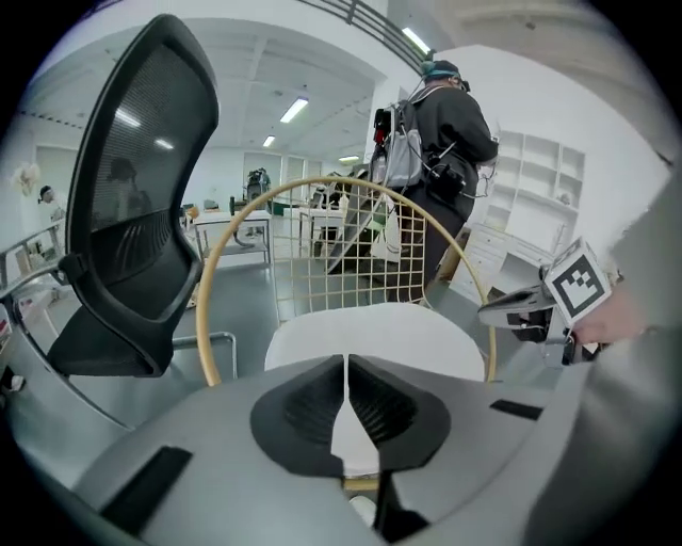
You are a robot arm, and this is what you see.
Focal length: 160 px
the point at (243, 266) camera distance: 1.53 m
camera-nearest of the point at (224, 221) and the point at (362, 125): The point at (224, 221)
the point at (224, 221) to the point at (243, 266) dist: 0.51 m
